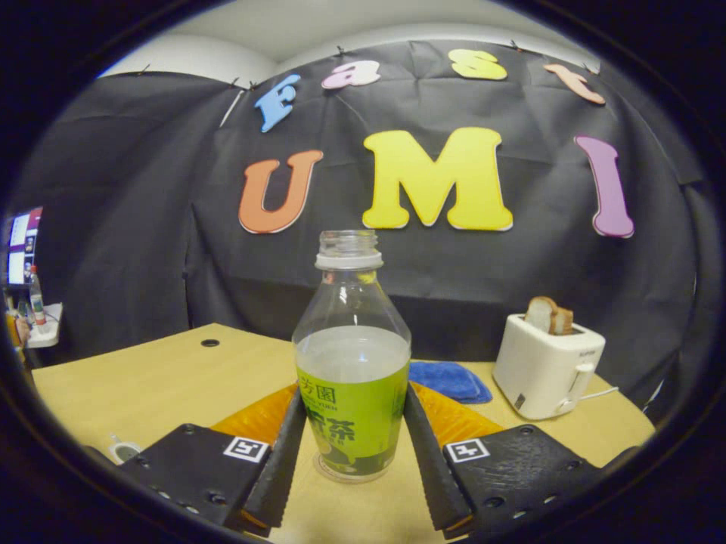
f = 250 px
Operator: Quick one: point (376, 335) or the white toaster at pixel (547, 367), which is farther out from the camera?
Robot: the white toaster at pixel (547, 367)
Operator: For my depth test, please say which of point (281, 432) and point (434, 400) is the farther object.
Robot: point (434, 400)
Operator: camera-to-point (492, 254) minus camera-to-point (241, 426)?
Robot: around 0.389 meters
Operator: From where this photo was taken, how far away is point (408, 146)?
Robot: around 0.541 meters
Operator: Point (310, 459) — depth?
Robot: around 0.200 meters
